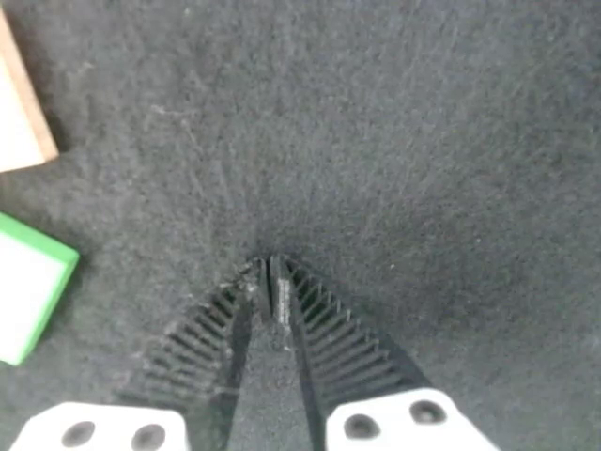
From where the picture was taken, point (x=527, y=31) is about 4.0 inches away.
Measured in 3D, the distance from point (x=327, y=302) to point (x=527, y=31) is 3.2 inches.
From the lens, point (x=261, y=354) is about 5.2 inches away.
The estimated depth of point (x=24, y=303) from the camera is 4.4 inches.
The distance between the lens and point (x=76, y=207) is 4.6 inches.
